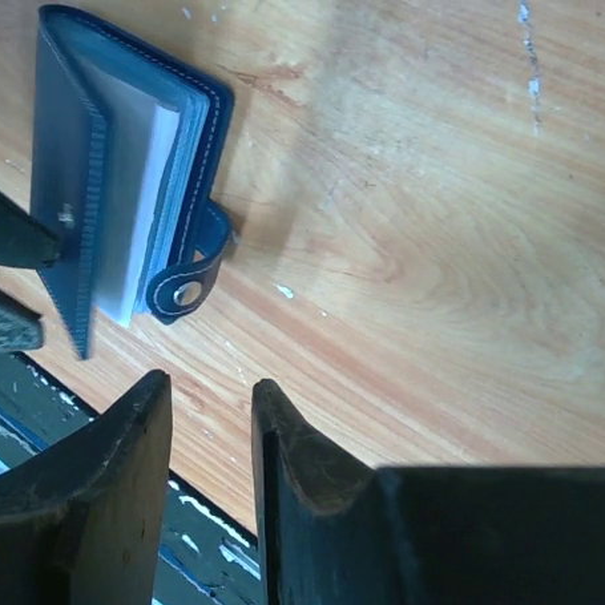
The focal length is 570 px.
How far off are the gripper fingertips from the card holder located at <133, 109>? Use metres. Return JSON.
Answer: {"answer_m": 0.093}
